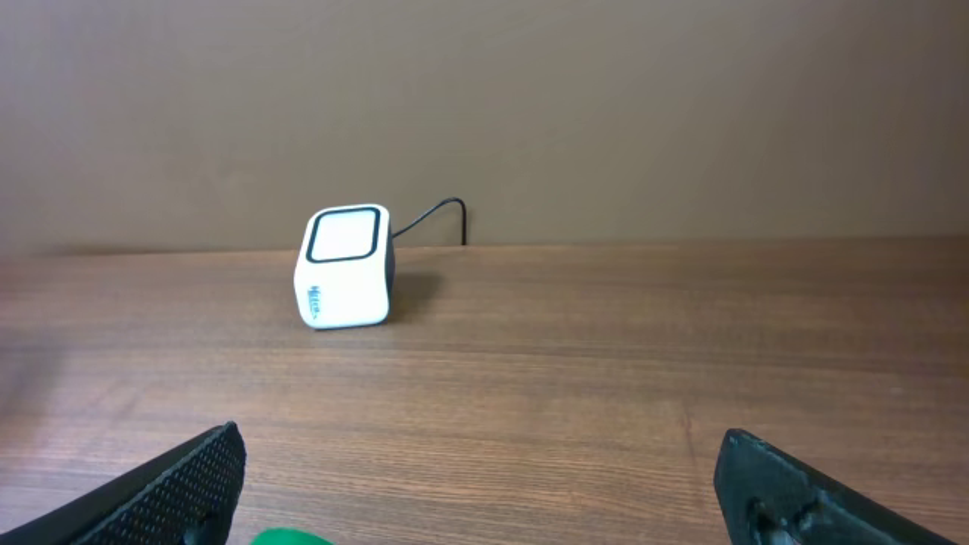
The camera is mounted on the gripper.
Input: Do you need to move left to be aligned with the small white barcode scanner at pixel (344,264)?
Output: yep
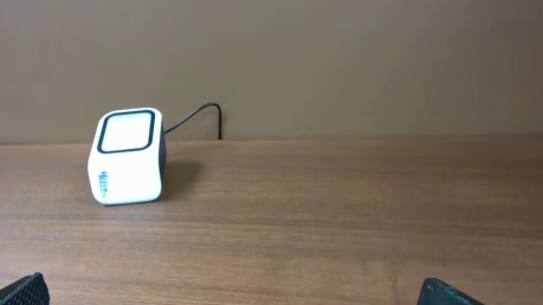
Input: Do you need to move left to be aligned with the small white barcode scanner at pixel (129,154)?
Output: yep
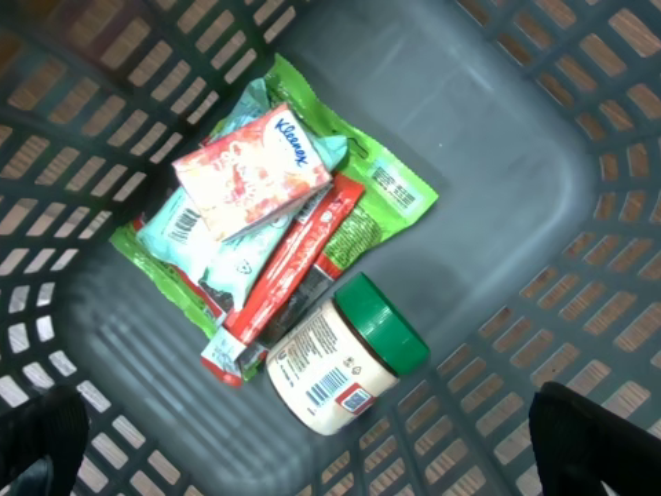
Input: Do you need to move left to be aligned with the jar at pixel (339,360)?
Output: nope
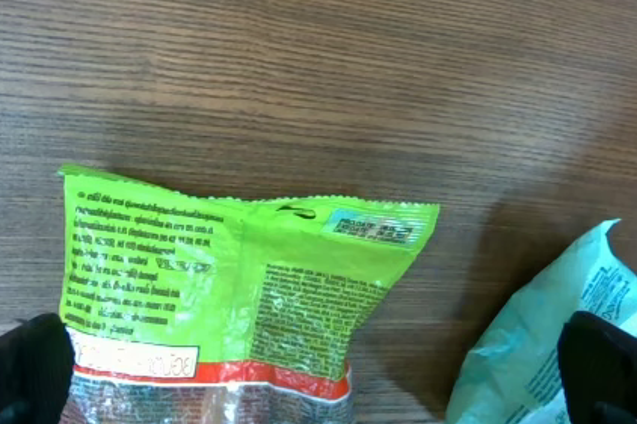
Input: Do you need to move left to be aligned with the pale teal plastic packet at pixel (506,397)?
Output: nope
